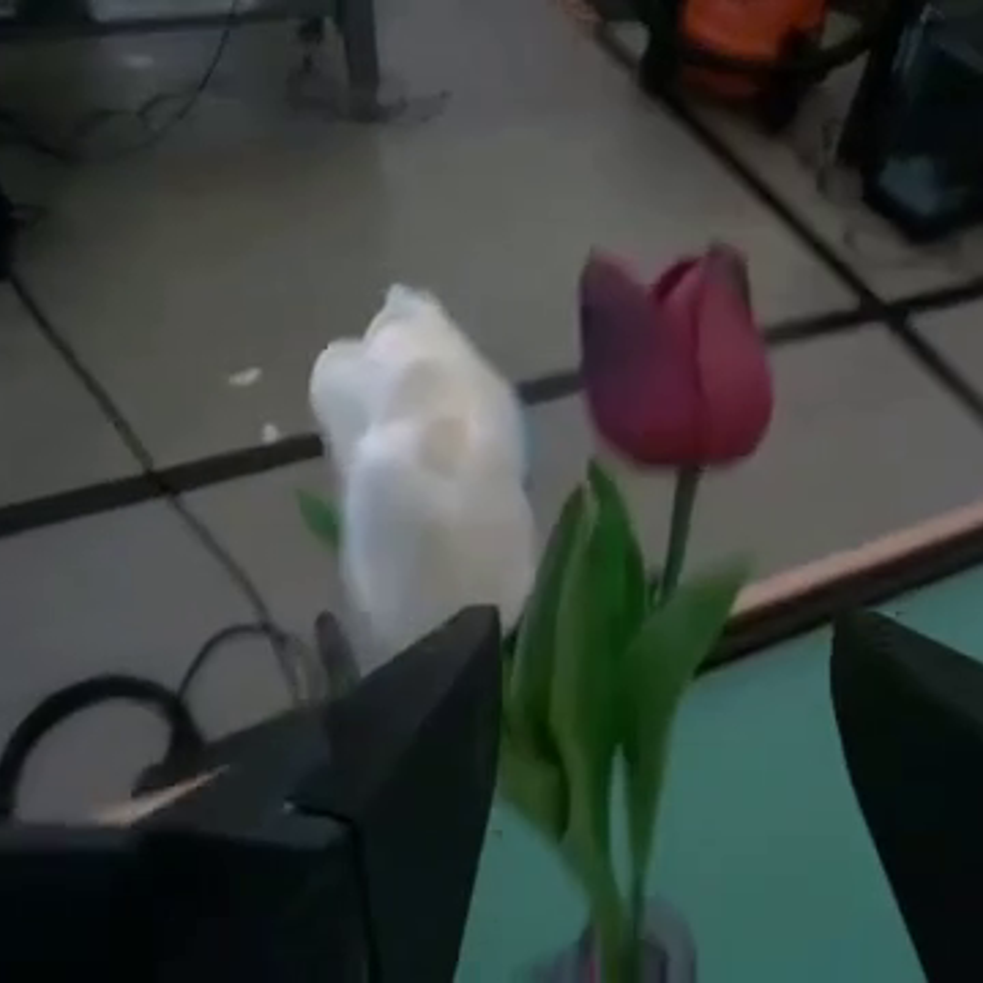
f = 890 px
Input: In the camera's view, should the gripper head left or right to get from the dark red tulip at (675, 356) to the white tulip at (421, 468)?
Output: left
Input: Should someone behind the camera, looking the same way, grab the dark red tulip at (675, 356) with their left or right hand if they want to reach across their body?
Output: left
